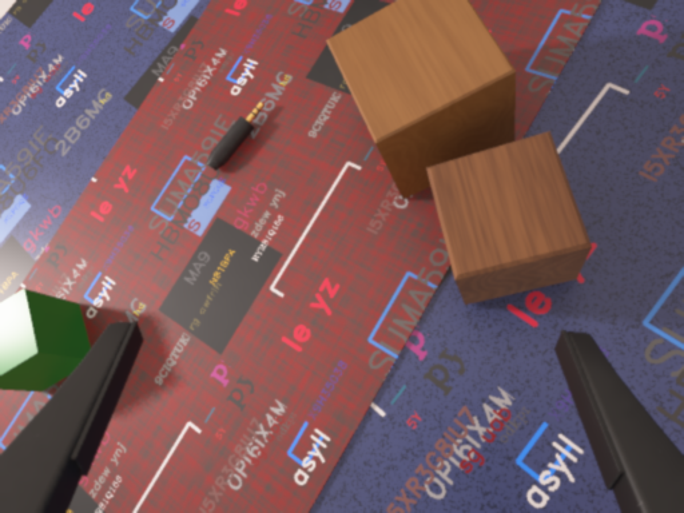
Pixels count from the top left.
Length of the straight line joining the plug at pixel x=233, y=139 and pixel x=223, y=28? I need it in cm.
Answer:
~9 cm
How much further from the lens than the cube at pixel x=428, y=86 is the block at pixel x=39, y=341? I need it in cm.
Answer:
~5 cm
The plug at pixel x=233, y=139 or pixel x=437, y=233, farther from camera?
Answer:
The plug at pixel x=233, y=139
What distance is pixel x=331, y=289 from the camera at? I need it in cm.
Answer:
~25 cm
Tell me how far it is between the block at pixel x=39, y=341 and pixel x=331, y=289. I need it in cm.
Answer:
~15 cm
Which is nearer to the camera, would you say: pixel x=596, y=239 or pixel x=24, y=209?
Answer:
Pixel x=596, y=239
